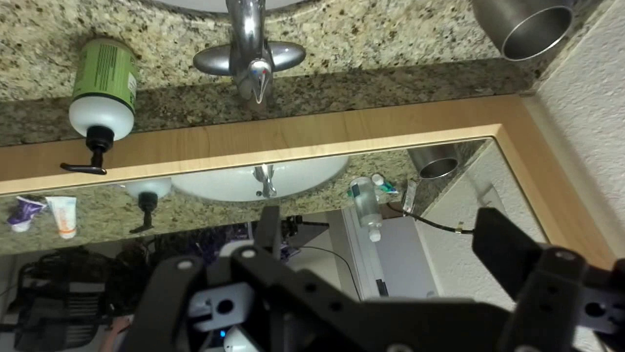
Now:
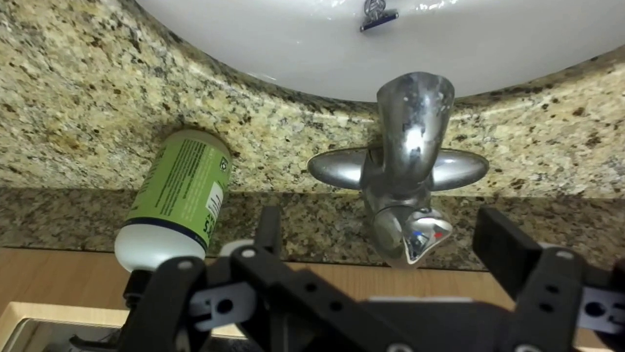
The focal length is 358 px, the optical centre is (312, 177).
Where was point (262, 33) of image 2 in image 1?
out of view
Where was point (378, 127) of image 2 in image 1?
[233, 27]
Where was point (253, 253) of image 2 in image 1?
on the gripper
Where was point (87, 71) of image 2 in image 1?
out of view
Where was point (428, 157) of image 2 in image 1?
[260, 37]
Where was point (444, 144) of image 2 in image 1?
[276, 38]
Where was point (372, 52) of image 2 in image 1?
out of view
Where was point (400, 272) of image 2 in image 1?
[263, 122]
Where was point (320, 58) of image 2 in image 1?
out of view
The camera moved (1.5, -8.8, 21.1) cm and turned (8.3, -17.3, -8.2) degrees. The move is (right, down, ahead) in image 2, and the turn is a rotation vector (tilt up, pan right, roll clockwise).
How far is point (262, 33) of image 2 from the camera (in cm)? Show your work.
In image 1: out of view, so can't triangulate
Depth by eye ≈ 26.4 cm
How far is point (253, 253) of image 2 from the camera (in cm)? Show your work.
In image 1: it moves with the camera, so can't triangulate
Depth by eye ≈ 11.5 cm
